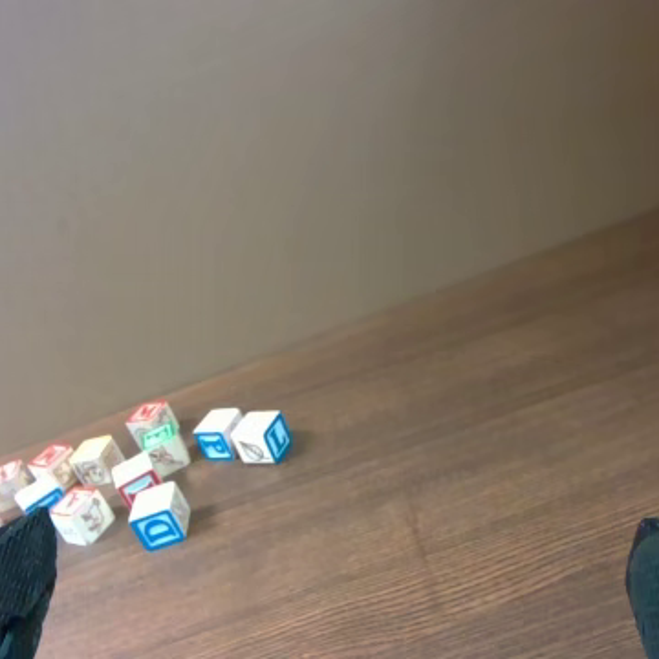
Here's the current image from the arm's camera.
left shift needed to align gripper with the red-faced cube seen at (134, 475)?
yes
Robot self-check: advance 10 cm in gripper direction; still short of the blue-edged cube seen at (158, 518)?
yes
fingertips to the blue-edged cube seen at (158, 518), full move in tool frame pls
It's 5.0 in to the left, 8.4 in down and 9.4 in forward in the gripper's frame.
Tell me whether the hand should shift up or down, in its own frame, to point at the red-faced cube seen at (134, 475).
In the gripper's own frame, the vertical direction toward the red-faced cube seen at (134, 475) is down.
